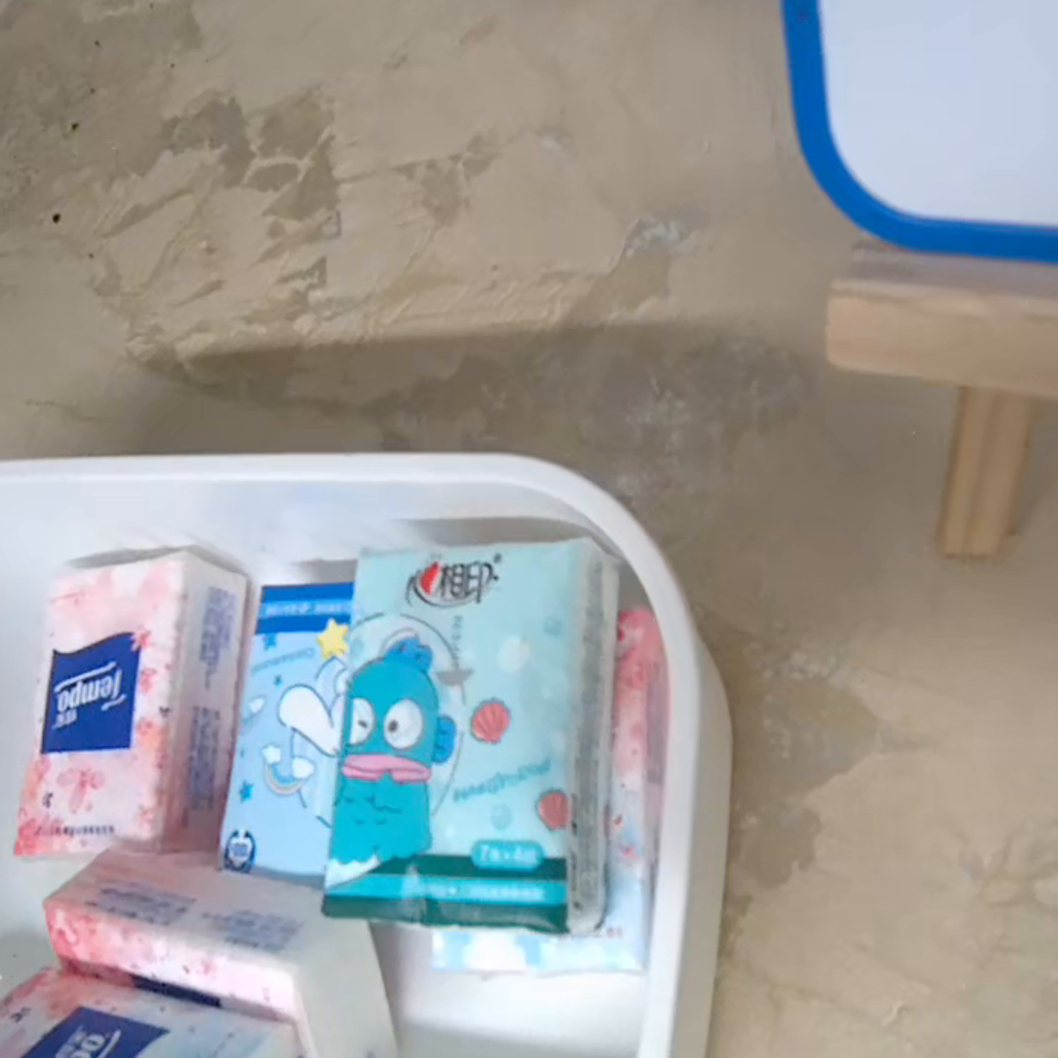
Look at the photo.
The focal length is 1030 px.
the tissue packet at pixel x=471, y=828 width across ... 5.5 cm
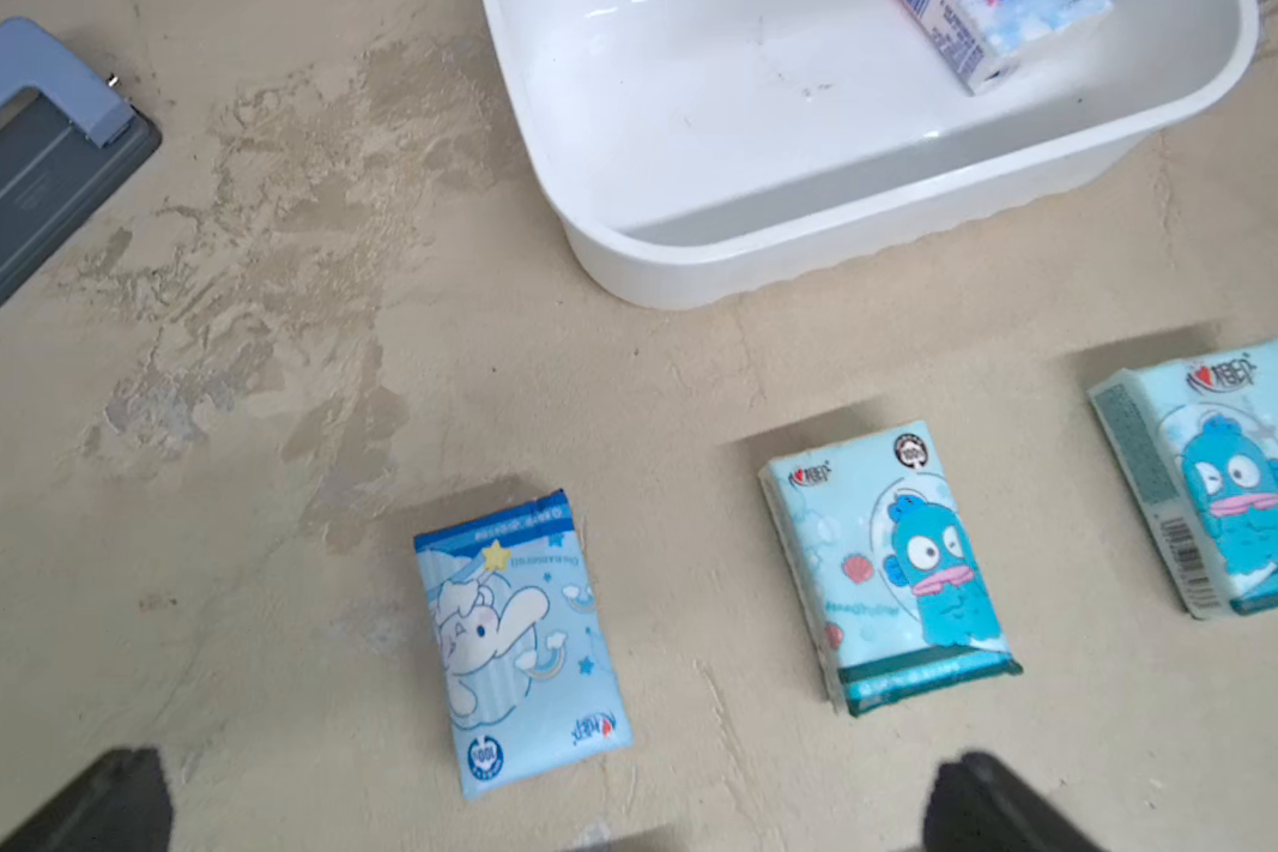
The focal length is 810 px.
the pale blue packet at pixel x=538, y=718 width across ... 4.7 cm
